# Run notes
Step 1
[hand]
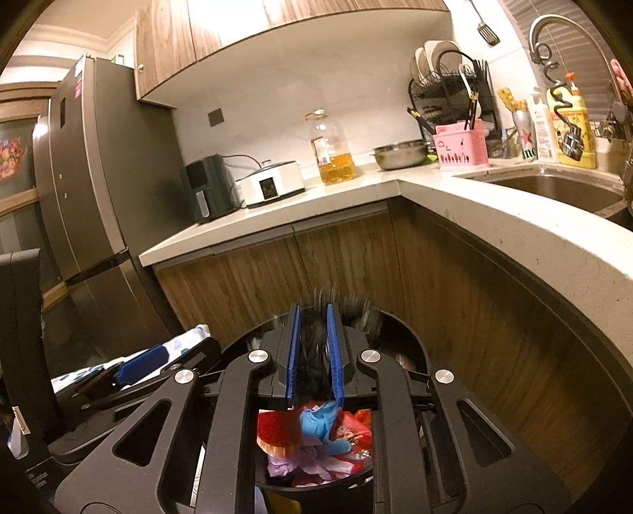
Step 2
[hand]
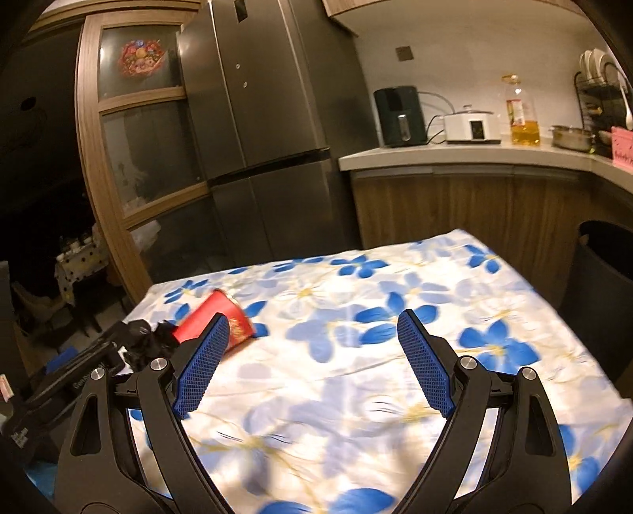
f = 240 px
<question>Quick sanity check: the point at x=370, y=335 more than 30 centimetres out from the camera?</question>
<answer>No.</answer>
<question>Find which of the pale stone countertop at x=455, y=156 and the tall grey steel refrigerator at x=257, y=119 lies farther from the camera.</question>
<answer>The tall grey steel refrigerator.</answer>
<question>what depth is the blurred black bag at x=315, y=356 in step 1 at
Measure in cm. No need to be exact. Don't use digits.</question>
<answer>Twelve centimetres.</answer>
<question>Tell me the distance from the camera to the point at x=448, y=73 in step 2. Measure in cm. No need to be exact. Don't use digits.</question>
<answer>Eighty-six centimetres.</answer>
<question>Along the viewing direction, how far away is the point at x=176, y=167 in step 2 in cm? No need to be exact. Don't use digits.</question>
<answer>One hundred twelve centimetres.</answer>
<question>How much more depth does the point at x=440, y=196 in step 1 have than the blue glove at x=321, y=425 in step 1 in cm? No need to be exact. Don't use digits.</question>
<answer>Seven centimetres.</answer>
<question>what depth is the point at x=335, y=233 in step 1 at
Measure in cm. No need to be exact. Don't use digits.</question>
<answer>Seventy-three centimetres.</answer>
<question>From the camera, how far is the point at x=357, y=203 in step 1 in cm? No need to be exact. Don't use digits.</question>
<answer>Sixty-seven centimetres.</answer>
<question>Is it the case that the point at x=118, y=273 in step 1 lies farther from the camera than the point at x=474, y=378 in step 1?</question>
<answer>Yes.</answer>
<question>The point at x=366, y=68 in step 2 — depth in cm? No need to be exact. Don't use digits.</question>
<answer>One hundred seven centimetres.</answer>
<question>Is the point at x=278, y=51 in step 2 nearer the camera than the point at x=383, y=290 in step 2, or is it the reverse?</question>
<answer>The point at x=383, y=290 in step 2.</answer>
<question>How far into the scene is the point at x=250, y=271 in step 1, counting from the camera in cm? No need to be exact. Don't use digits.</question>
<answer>Seventy-nine centimetres.</answer>
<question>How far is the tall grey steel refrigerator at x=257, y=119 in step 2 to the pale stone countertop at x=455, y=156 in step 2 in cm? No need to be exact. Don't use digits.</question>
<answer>Seventy-two centimetres.</answer>
